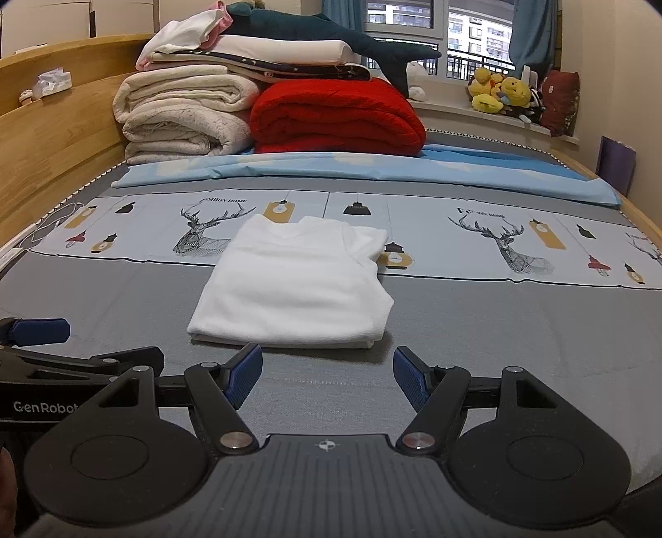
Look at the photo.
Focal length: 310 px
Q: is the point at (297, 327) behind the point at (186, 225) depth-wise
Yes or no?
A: no
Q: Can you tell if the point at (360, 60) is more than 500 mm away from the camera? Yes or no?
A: yes
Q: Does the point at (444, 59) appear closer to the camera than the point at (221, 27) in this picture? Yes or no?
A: no
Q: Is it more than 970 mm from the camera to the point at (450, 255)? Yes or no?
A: no
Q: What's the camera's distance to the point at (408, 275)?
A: Looks like 475 mm.
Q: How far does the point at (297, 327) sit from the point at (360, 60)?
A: I get 1065 mm.
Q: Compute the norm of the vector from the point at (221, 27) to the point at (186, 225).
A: 865 mm
